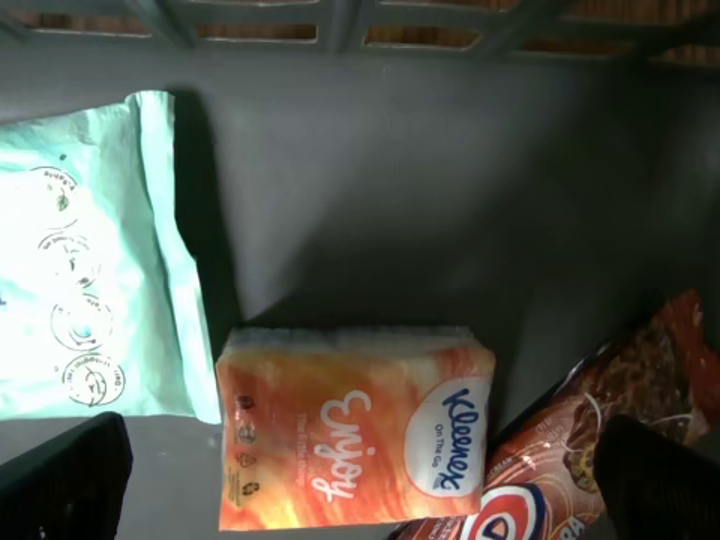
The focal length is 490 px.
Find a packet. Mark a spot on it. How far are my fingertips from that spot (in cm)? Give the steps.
Where the fingertips would meet: pixel (354, 443), depth ≈ 9.5 cm
Packet: pixel (353, 404), depth ≈ 12.3 cm
Ahead = object depth - fingertip depth = 12.3 - 9.5 = 2.8 cm
Right of the fingertips ≈ 0.0 cm
Down from the fingertips ≈ 0.0 cm
Total distance = sqrt(ahead^2 + right^2 + down^2) = sqrt(2.8^2 + 0.0^2 + 0.0^2) = 2.8 cm
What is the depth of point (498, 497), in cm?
15.3
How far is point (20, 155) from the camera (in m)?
0.112
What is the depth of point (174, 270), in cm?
12.4
